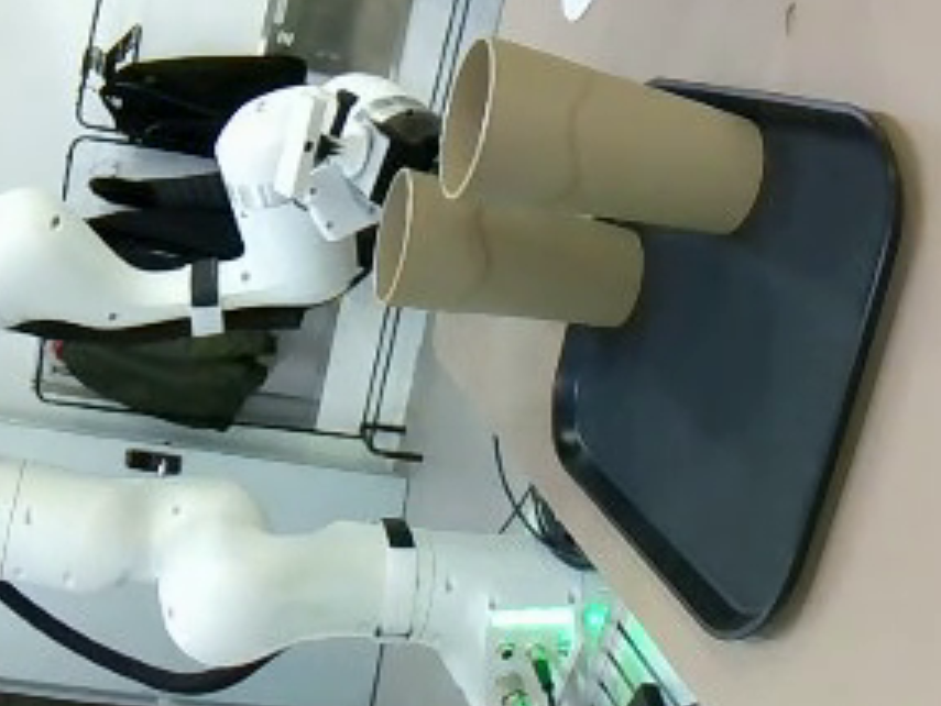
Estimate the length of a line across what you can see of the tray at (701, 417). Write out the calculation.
Actual span ≈ 26.5 cm
Edges: (647, 562), (804, 103)
Span in pixels = √((804 − 647)² + (562 − 103)²) = 485 px
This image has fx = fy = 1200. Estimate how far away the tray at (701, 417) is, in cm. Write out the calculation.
Distance = focal length × actual span ÷ span in pixels = 1200 × 26.5 ÷ 485 = 65.6 cm
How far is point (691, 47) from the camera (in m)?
0.72
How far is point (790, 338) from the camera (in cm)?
57.2
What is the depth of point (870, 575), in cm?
48.9
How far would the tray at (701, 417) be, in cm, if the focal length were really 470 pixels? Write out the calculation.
Distance = focal length × actual span ÷ span in pixels = 470 × 26.5 ÷ 485 = 25.7 cm
